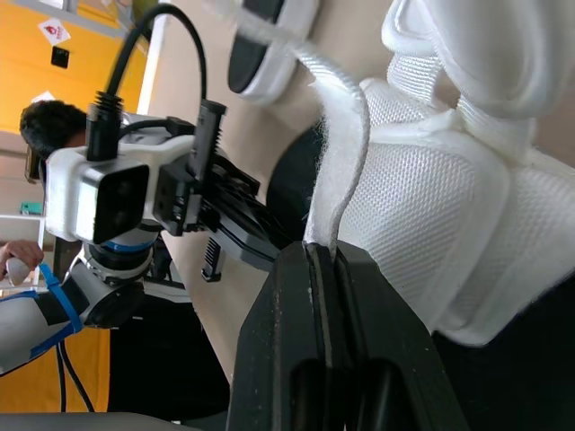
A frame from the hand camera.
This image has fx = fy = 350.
Less than 0.66m from the camera: is that where the spot at column 278, row 111 is? Reply YES or NO.
=> YES.
how far away is the spot at column 260, row 321 from the camera in this shot
Reply in plain English.
=> Close to 0.064m.
How far does the spot at column 499, row 329 lie from the point of view of this shot? Reply in plain English.
=> That's 0.109m.
